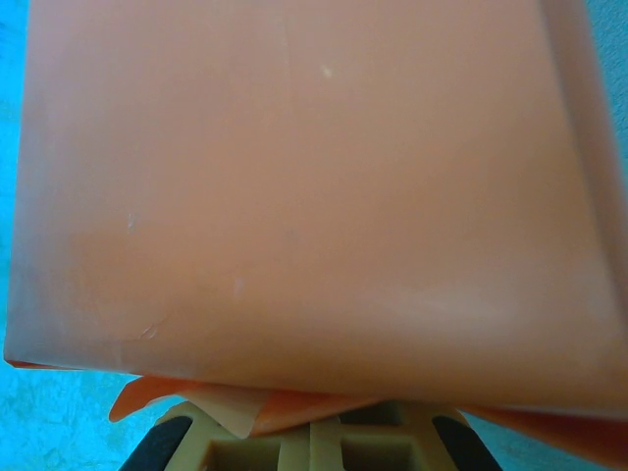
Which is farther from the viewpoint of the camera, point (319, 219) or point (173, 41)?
point (173, 41)

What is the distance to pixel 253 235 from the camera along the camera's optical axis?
0.07m

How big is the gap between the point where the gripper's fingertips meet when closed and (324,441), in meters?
0.04

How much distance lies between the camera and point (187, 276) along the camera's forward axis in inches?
2.66

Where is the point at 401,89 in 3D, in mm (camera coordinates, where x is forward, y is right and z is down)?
(62, 15, -23)

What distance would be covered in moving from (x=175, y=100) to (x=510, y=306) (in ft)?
0.24

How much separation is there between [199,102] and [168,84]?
11mm

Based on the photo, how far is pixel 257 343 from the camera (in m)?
0.06

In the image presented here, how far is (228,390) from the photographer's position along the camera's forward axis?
67mm

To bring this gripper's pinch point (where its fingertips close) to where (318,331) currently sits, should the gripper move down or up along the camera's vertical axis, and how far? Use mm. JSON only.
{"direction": "up", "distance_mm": 19}

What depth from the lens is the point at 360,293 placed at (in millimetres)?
57

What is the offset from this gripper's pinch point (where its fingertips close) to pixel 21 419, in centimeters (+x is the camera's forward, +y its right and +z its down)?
(21.9, -23.8, 11.8)

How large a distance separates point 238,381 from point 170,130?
0.05 m

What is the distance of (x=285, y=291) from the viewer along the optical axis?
61mm

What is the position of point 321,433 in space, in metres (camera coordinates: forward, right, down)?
(0.060, 0.002, 0.031)

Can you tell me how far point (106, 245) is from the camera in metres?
0.08

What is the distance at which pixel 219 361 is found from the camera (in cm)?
6.5

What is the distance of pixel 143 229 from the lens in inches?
2.93

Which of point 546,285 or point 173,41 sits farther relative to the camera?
point 173,41

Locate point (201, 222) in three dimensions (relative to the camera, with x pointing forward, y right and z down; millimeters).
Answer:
(69, -20, -2)

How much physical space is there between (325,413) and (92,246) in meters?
0.06

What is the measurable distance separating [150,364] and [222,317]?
1.8cm

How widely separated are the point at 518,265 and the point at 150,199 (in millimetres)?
65

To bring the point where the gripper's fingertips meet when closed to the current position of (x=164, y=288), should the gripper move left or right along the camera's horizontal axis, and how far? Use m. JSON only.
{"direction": "left", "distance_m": 0.027}
